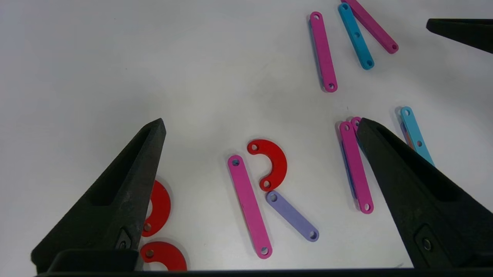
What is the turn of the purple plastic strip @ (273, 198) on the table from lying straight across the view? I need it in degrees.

43°.

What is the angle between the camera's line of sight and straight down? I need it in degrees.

16°.

